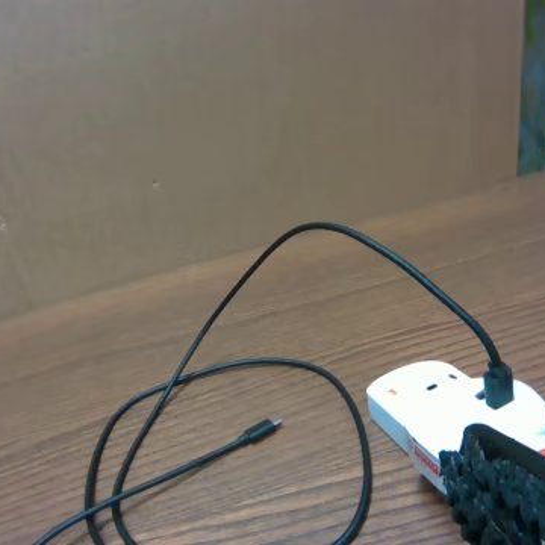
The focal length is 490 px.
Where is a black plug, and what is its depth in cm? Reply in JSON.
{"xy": [500, 386], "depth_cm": 25.0}
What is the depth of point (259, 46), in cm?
54.8
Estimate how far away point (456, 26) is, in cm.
56.7
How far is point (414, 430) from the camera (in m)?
0.29
